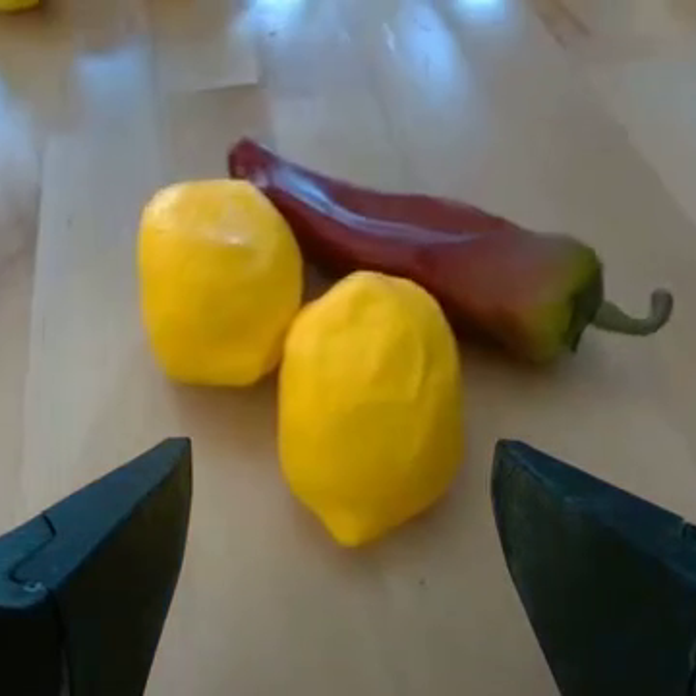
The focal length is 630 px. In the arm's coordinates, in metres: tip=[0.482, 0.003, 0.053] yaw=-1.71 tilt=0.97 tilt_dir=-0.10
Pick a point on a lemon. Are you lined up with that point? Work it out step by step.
Lemon: at (370, 395)
Going straight down, the gripper lands at: (344, 553)
Offset right in the image ≈ 0.006 m
Offset up in the image ≈ 0.025 m
Image right, in the arm's axes = (cos(yaw), sin(yaw)) = (cos(-1.71), sin(-1.71)) = (-0.139, -0.990)
Image up, in the arm's axes = (-sin(yaw), cos(yaw)) = (0.990, -0.139)
Move = offset right × image right + offset up × image up = 0.006 × (-0.139, -0.990) + 0.025 × (0.990, -0.139) = (0.024, -0.009) m
Target = tip + move = (0.482, 0.003) + (0.024, -0.009) = (0.506, -0.006) m
Distance to move = √(0.024² + (-0.009)²) = 0.026 m
Lined up (within 0.02 m)? 0.026 ≥ 0.02, so no
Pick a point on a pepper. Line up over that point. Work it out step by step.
Pepper: at (511, 279)
Going straight down, the gripper lands at: (344, 553)
Offset right in the image ≈ 0.047 m
Offset up in the image ≈ 0.066 m
Image right, in the arm's axes = (cos(yaw), sin(yaw)) = (cos(-1.71), sin(-1.71)) = (-0.139, -0.990)
Image up, in the arm's axes = (-sin(yaw), cos(yaw)) = (0.990, -0.139)
Move = offset right × image right + offset up × image up = 0.047 × (-0.139, -0.990) + 0.066 × (0.990, -0.139) = (0.059, -0.056) m
Target = tip + move = (0.482, 0.003) + (0.059, -0.056) = (0.541, -0.053) m
Distance to move = √(0.059² + (-0.056)²) = 0.081 m
Already lined up (within 0.02 m)? 0.081 ≥ 0.02, so no
